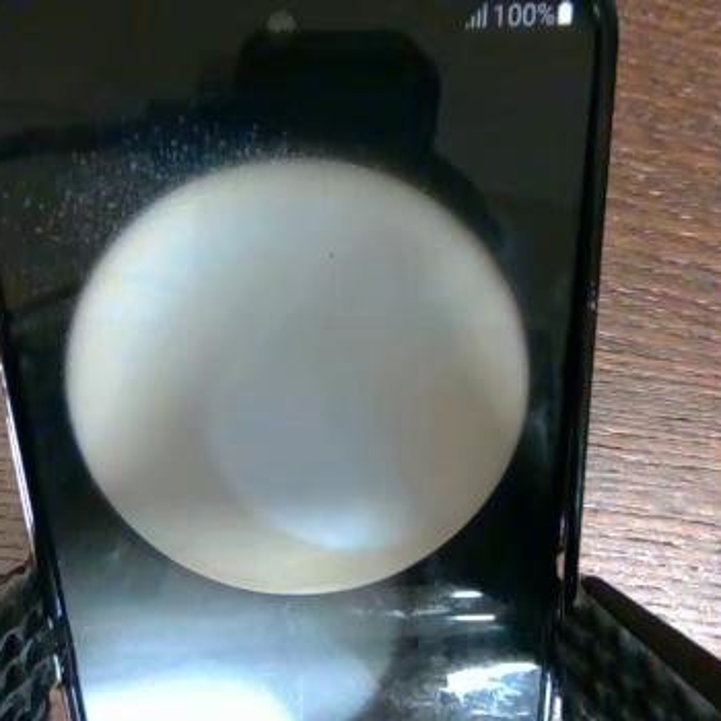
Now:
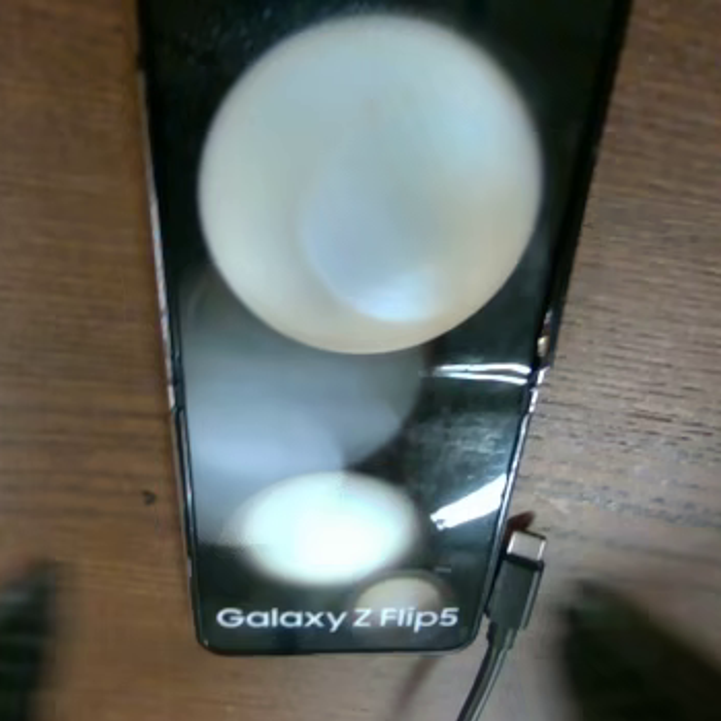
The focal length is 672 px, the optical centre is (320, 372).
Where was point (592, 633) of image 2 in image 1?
on the gripper
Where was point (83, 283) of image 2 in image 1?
[17, 503]
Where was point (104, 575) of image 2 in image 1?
out of view
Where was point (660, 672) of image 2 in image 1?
on the gripper
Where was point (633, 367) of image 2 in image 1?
out of view
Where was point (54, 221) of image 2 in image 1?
out of view
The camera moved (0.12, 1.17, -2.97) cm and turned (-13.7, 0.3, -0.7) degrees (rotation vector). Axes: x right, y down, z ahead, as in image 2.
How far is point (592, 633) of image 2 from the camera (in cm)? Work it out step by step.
In image 1: it moves with the camera, so can't triangulate
Estimated depth ≈ 8.8 cm
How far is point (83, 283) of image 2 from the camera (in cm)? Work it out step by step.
In image 1: (17, 503)
Lens distortion: small
Without the rotation = (17, 503) rotated by (13.7, -0.3, 0.7) degrees = (17, 337)
Disparity in x = 17 − 83 = -66 px
Pixels from centre = 17 − 320 = -303 px
Depth = (focal length × move right − pixels from centre × move ahead) / disparity = (672 × 0.12 − (-303) × (-2.97)) / (-66) = (80.64 − 899.91) / (-66) = -819.27 / (-66) = 12.4 cm
